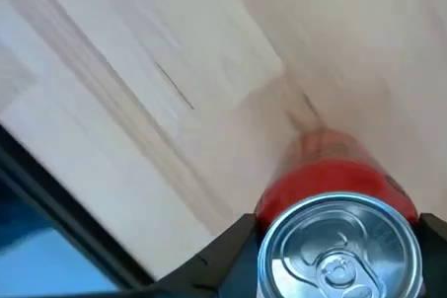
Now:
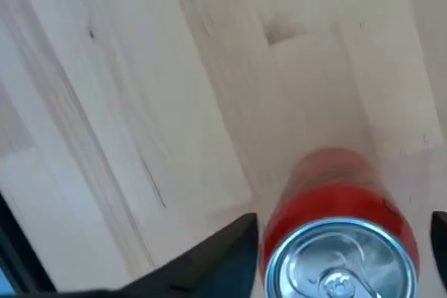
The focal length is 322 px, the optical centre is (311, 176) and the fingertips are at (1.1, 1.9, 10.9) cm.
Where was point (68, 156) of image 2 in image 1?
[75, 81]
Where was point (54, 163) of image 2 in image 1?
[64, 94]
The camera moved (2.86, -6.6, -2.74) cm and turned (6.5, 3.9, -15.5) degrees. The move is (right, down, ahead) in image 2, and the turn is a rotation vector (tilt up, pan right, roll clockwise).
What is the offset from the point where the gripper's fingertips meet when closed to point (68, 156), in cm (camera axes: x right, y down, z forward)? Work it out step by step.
Match in image 1: (75, 81)
Lens distortion: small
Without the rotation = (75, 81) rotated by (-6.5, -3.9, 15.5) degrees = (80, 53)
Parallax in y = 53 - 156 = -103 px
Pixels from centre = 53 - 176 = -123 px
Depth = (focal length · move down - pixels from centre · move ahead) / parallax = (322 · (-6.6) - (-123) · (-2.74)) / (-103) = (-2125.2 - 337.02) / (-103) = -2462.22 / (-103) = 23.9 cm
Right of the camera ≈ -18.2 cm
Down from the camera ≈ -1.5 cm
From the fingertips = (right, down, depth) - fingertips = (-18.2, -1.5, 23.9) - (1.1, 1.9, 10.9) = (-19.3, -3.4, 13.0) cm
Would the fingertips close on that exact spot? no
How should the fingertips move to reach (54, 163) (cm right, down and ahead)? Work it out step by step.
Match in image 1: (64, 94)
Lens distortion: small
Without the rotation = (64, 94) rotated by (-6.5, -3.9, 15.5) degrees = (64, 62)
Parallax in y = 62 - 163 = -101 px
Pixels from centre = 62 - 176 = -114 px
Depth = (focal length · move down - pixels from centre · move ahead) / parallax = (322 · (-6.6) - (-114) · (-2.74)) / (-101) = (-2125.2 - 312.36) / (-101) = -2437.56 / (-101) = 24.1 cm
Right of the camera ≈ -19.5 cm
Down from the camera ≈ -1.0 cm
From the fingertips = (right, down, depth) - fingertips = (-19.5, -1.0, 24.1) - (1.1, 1.9, 10.9) = (-20.6, -2.9, 13.2) cm
Would the fingertips close on that exact spot? no
